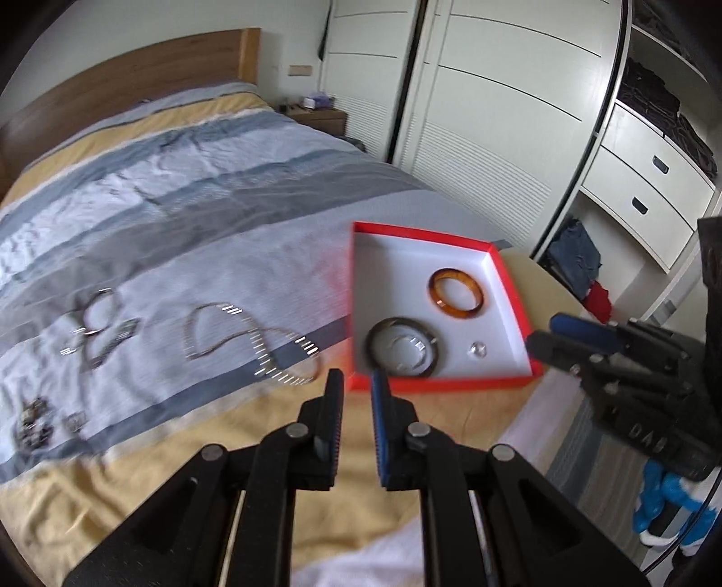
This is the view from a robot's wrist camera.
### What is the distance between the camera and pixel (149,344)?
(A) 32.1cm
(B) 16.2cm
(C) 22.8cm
C

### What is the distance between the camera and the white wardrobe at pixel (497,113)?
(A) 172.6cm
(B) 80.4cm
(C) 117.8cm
B

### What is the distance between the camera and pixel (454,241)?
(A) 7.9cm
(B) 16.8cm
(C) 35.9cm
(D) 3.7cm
C

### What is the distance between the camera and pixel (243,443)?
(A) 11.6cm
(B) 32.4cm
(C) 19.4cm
C

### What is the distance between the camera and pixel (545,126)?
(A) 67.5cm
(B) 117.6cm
A

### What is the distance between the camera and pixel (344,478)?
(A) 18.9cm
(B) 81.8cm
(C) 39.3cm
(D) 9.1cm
A

